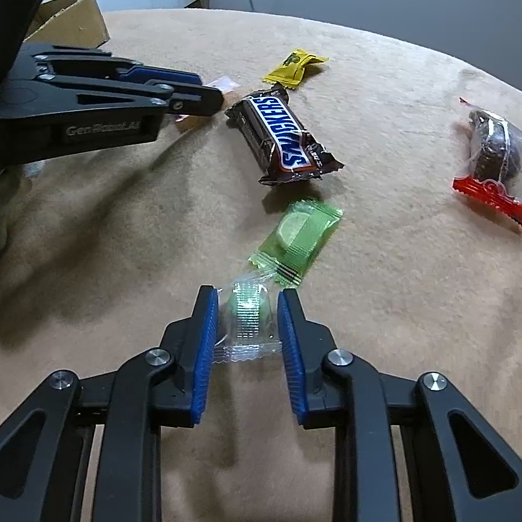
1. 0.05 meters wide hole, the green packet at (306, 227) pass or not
Yes
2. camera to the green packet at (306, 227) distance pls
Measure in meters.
~0.143 meters
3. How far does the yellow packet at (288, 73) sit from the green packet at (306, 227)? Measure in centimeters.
~12.0 centimeters
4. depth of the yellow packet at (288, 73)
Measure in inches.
~8.0 inches
